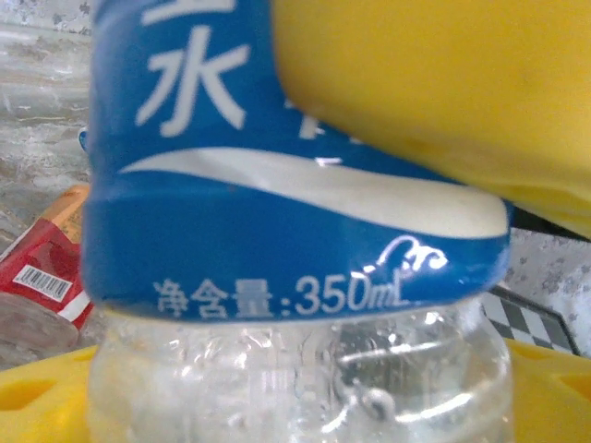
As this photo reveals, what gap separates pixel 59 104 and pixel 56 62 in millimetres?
66

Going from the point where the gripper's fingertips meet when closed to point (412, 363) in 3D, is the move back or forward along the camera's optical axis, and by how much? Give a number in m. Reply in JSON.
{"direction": "back", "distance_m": 0.031}

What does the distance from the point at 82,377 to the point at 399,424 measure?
0.061 m

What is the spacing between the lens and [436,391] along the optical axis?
0.062m

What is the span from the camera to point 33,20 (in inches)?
15.68

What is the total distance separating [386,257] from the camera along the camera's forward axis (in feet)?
0.191

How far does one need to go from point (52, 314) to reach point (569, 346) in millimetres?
578

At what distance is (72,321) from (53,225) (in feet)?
0.194

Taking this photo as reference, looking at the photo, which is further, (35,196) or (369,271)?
(35,196)

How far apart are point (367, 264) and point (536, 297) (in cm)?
70.5

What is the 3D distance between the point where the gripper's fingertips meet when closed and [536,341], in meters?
0.464

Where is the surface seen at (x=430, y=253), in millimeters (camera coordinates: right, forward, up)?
(22, 61, -5)

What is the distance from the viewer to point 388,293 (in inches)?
2.31

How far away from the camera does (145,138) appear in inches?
2.34

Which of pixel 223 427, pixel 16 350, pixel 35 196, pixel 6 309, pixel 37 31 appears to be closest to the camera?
pixel 223 427

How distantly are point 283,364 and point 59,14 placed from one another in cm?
51.5

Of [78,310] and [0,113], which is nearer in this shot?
[78,310]

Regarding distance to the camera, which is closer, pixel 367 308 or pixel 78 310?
pixel 367 308

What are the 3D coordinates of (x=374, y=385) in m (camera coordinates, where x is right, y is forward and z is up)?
(0.012, 0.059, -0.027)

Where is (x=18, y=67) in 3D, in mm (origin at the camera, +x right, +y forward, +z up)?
(-267, 340, 146)

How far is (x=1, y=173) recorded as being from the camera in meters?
0.273

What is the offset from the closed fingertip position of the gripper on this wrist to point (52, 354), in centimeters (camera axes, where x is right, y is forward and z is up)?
(-15.5, 13.0, -4.8)

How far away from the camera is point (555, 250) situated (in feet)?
1.942

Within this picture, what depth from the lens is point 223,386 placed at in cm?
5.6

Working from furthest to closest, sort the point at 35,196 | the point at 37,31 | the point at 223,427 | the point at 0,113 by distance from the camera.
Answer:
1. the point at 37,31
2. the point at 0,113
3. the point at 35,196
4. the point at 223,427

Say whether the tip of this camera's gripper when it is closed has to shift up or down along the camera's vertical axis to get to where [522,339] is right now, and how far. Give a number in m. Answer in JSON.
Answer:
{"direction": "down", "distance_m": 0.105}

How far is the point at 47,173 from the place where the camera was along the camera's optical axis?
29.1cm
